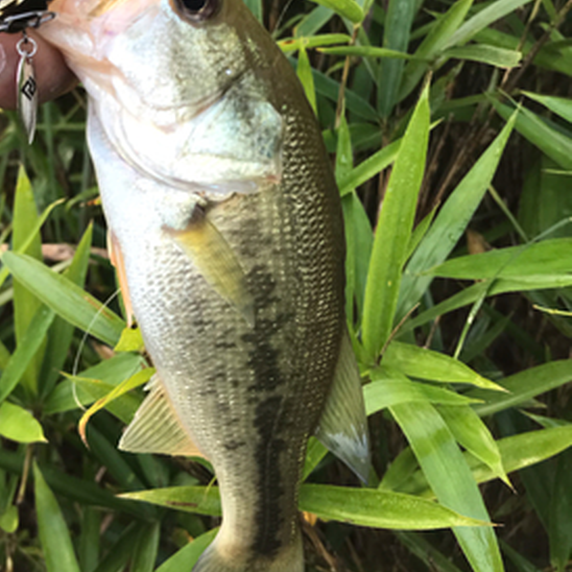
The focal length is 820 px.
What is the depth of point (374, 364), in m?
0.235
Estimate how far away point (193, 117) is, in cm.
19.4
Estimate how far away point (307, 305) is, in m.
0.198
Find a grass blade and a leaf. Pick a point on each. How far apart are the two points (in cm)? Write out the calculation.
Grass blade: at (395, 232), depth ≈ 22.2 cm
Leaf: at (330, 506), depth ≈ 22.3 cm
Offset across the image ≈ 7.6 cm
Depth offset = 22.3 - 22.2 = 0.1 cm
Straight-line distance = √(offset across the image² + depth offset²) = √(7.6² + 0.1²) = 7.6 cm
